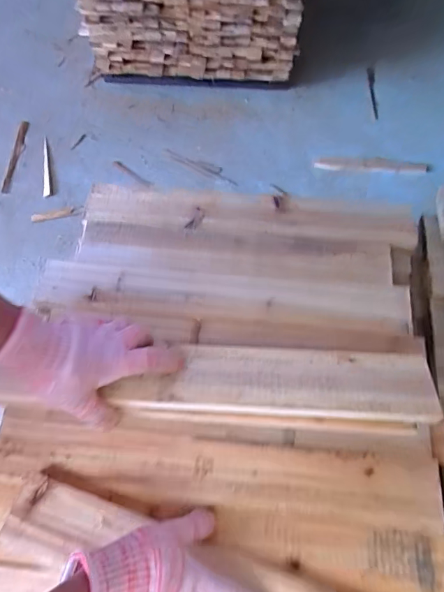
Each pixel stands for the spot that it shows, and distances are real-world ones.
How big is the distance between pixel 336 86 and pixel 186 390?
188.3 cm

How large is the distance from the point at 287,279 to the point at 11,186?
5.448 ft

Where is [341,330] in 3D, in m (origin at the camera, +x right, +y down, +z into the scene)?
(0.154, 0.045, 0.515)

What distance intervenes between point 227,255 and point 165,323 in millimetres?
129

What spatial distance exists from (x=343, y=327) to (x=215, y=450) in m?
0.223

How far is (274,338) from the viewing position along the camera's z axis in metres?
0.512

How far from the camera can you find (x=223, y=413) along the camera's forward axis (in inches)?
16.36

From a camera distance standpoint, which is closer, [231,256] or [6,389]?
[6,389]

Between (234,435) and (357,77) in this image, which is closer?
(234,435)

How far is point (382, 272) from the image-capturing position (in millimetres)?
552

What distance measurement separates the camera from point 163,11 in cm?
164.0

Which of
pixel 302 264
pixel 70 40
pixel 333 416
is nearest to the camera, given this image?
pixel 333 416

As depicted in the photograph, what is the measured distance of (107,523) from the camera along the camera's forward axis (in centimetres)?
41.3

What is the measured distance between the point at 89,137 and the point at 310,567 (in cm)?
191.6

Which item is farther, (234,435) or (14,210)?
(14,210)

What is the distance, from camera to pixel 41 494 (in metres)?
0.425

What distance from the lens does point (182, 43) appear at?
1.747 m

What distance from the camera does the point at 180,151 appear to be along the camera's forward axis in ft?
5.893

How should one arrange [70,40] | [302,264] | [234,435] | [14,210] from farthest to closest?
[70,40]
[14,210]
[302,264]
[234,435]

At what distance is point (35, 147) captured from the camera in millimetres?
1821

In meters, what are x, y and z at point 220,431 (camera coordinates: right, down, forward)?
(-0.001, 0.157, 0.463)

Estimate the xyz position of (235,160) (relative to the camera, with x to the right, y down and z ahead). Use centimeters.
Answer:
(6.3, -62.5, 183.2)

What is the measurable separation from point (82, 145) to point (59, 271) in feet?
5.314
